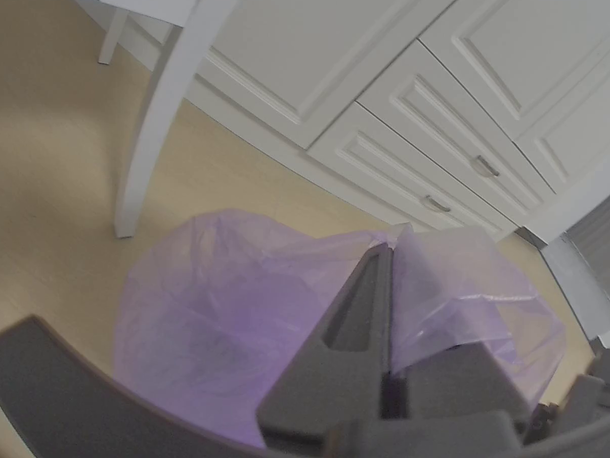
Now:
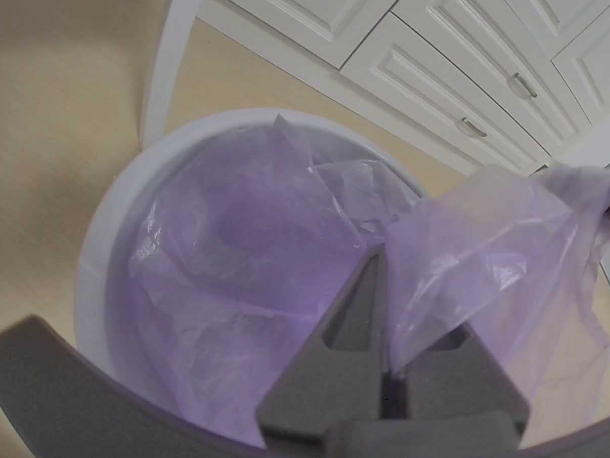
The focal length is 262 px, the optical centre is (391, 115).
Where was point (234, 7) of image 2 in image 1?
[208, 85]
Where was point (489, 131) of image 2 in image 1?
[453, 207]
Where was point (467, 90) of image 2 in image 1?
[430, 171]
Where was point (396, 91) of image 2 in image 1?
[361, 171]
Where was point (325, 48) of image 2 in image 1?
[293, 130]
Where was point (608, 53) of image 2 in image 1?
[571, 130]
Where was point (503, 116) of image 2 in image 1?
[467, 193]
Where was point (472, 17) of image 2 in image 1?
[435, 107]
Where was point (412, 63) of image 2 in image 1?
[377, 147]
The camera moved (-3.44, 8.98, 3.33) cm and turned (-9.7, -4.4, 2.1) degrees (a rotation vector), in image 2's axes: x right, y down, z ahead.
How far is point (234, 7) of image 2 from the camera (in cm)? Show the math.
Match in image 1: (208, 85)
Lens distortion: too large to triangulate
Depth ≈ 48.1 cm
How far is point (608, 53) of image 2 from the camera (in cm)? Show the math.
Match in image 1: (571, 130)
Lens distortion: too large to triangulate
Depth ≈ 60.7 cm
